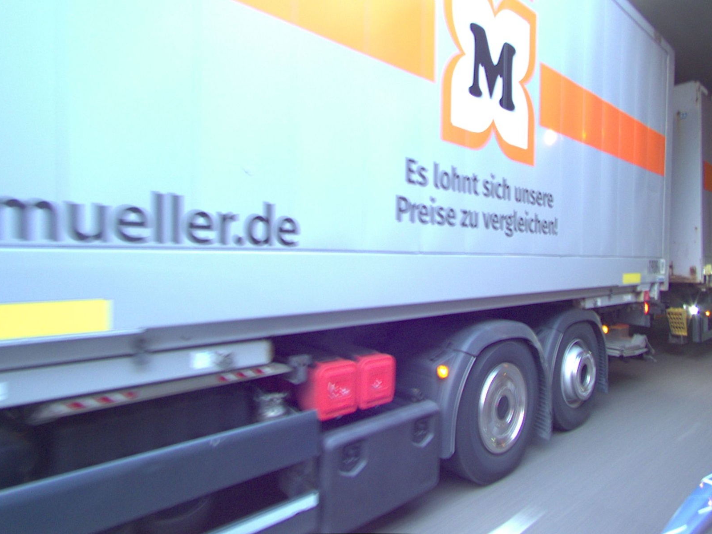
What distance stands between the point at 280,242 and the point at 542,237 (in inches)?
88.6

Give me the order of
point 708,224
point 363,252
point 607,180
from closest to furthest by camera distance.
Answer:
point 363,252
point 607,180
point 708,224

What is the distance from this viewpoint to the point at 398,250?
7.26ft

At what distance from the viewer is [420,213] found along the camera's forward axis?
7.23 ft

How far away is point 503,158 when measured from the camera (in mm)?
2873

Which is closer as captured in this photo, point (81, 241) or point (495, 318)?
point (81, 241)

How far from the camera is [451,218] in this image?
2388mm

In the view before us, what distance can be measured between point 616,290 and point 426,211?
2.93 metres

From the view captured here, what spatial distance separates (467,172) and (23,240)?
2.16m

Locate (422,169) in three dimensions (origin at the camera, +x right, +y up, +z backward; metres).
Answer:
(0.35, 0.50, -2.35)

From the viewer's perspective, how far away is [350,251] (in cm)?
191

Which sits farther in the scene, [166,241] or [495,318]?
[495,318]

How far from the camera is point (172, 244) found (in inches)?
55.2

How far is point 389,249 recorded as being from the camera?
2.20m

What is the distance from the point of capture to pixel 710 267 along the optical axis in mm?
6266

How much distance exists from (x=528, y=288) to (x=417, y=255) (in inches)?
47.0

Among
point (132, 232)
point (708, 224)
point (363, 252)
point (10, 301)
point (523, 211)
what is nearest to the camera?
point (10, 301)

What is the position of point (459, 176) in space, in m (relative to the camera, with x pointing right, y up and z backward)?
(0.56, 0.47, -2.38)

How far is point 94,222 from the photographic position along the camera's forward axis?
1376mm

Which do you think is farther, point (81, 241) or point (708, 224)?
point (708, 224)

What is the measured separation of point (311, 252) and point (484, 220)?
1295mm

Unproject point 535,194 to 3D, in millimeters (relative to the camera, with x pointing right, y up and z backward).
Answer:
(1195, 461, -2915)

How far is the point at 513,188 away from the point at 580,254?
1.26 metres
